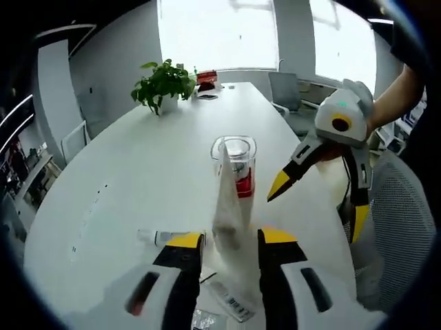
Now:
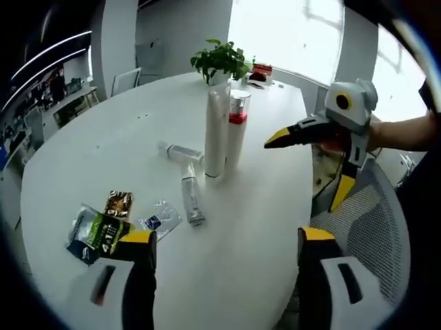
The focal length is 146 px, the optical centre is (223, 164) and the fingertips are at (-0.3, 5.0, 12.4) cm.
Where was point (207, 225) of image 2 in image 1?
[255, 313]
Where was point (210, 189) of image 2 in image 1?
[235, 266]
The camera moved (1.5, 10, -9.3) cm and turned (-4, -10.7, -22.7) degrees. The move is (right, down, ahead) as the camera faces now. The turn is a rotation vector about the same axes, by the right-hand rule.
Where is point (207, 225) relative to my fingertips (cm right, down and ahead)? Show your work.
Same point in image 1: (255, 313)
Lens distortion: too large to triangulate
Depth ≈ 22.6 cm
Right of the camera ≈ -2.7 cm
Down from the camera ≈ 10.2 cm
From the fingertips = (right, down, depth) − fingertips = (-2.7, 10.2, 22.6) − (-0.3, 5.0, 12.4) = (-2.4, 5.2, 10.2) cm
Is that point where the fingertips would close? no
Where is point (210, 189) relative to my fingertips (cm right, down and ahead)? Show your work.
Same point in image 1: (235, 266)
Lens distortion: too large to triangulate
Depth ≈ 28.1 cm
Right of the camera = (x − centre x) × depth / focal length = (210 − 223) × 28.1 / 146 = -2.5 cm
Down from the camera = (y − centre y) × depth / focal length = (189 − 164) × 28.1 / 146 = 4.8 cm
From the fingertips = (right, down, depth) − fingertips = (-2.5, 4.8, 28.1) − (-0.3, 5.0, 12.4) = (-2.2, -0.2, 15.7) cm
Is that point where the fingertips would close? no
